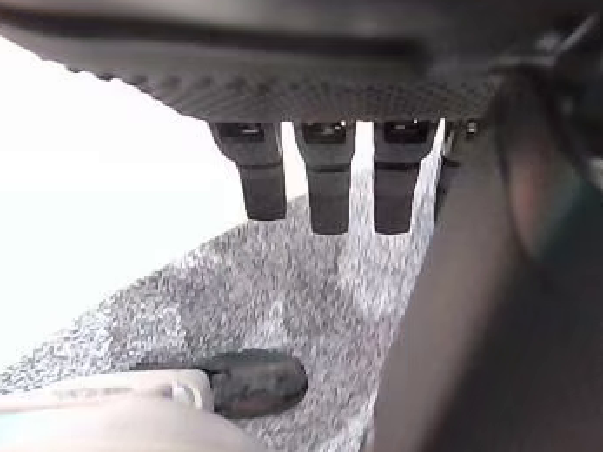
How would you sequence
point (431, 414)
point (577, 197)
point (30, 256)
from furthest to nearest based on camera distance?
point (30, 256), point (431, 414), point (577, 197)

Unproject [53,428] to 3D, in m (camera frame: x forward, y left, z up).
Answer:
(0.176, 0.080, -0.066)

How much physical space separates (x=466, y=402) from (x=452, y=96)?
4.4cm

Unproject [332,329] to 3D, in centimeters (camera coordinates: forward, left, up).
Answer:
(60.4, -3.9, -12.2)

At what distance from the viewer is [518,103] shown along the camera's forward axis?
0.210ft

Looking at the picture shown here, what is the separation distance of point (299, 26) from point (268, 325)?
1.826 ft

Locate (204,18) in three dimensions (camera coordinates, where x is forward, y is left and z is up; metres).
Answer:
(0.065, 0.011, 0.024)

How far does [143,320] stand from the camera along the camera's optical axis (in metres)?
0.587

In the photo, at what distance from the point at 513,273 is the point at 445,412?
0.027 meters

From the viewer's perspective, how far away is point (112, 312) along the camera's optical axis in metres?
0.588

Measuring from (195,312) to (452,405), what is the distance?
0.541m

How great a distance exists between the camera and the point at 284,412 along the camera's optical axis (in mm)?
587

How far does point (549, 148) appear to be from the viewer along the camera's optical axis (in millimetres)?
59

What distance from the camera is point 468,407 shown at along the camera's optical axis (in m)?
0.073

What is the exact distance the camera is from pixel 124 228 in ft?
1.975

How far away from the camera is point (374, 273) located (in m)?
0.621

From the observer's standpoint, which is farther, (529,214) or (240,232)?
(240,232)

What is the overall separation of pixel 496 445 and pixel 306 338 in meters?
0.538

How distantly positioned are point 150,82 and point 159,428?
10.1 centimetres

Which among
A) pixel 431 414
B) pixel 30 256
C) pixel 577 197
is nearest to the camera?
pixel 577 197

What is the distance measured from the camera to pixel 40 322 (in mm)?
585

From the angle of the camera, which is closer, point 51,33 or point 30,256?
point 51,33

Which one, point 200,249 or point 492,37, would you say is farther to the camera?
point 200,249
